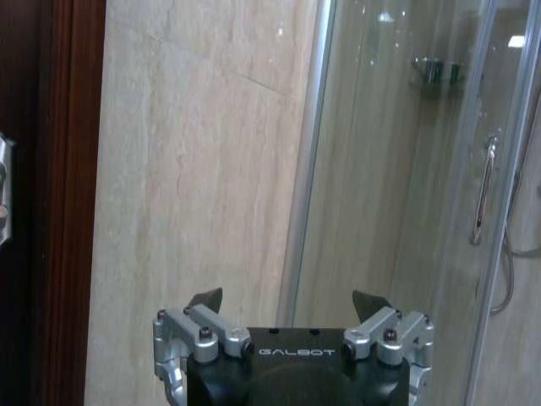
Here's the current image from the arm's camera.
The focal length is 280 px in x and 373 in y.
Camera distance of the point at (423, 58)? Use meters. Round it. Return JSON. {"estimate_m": 0.61}
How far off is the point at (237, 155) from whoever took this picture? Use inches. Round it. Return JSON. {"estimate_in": 25}
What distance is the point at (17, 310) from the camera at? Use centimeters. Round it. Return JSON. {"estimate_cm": 49}
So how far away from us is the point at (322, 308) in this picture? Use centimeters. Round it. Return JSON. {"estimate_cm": 75}
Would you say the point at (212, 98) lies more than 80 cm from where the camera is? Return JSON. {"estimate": false}
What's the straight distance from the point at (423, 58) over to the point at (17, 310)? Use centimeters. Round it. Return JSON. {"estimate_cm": 89}
